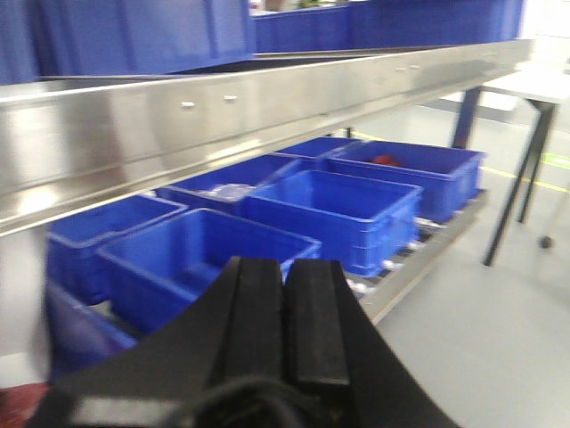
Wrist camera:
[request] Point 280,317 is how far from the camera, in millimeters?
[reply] 96 millimeters.
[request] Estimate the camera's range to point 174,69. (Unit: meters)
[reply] 0.777 meters.
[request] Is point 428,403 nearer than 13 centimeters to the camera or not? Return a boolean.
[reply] True
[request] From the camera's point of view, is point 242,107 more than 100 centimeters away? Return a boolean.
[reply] False
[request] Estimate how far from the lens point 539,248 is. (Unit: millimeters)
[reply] 2329 millimeters.
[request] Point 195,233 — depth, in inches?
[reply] 45.7 inches.
